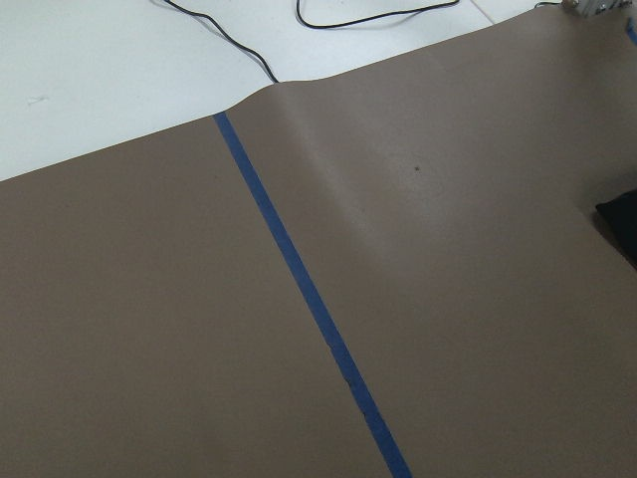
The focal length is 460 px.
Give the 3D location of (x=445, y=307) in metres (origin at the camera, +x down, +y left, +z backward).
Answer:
(0.044, -0.084, -0.309)

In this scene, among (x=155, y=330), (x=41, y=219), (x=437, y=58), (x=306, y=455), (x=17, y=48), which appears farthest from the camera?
(x=17, y=48)

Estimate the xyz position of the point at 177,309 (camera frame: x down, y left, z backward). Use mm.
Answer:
(44, 93, -304)

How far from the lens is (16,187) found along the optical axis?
1.124 feet

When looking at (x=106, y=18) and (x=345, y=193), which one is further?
(x=106, y=18)

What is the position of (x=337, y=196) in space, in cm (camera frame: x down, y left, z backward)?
(-3.4, -1.4, -34.8)

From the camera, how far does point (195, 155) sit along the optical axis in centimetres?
36.2

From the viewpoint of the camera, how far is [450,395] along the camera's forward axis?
282 mm

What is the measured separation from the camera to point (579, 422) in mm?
276

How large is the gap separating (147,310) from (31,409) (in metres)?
0.09

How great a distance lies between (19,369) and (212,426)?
0.13 metres

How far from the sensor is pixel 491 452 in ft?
0.88

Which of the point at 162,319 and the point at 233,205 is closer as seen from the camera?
the point at 162,319

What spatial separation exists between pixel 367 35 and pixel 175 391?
48.6 centimetres

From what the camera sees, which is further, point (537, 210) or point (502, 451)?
point (537, 210)

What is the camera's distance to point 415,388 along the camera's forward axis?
11.17 inches

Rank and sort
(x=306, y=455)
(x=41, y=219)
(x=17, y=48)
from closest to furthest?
1. (x=306, y=455)
2. (x=41, y=219)
3. (x=17, y=48)

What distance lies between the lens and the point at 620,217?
1.115 ft

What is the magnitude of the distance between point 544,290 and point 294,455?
0.647 feet

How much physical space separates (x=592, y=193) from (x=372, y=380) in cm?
22.7

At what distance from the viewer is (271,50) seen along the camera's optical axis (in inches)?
22.17

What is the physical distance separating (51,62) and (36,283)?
35.3 cm

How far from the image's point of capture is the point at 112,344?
11.50 inches
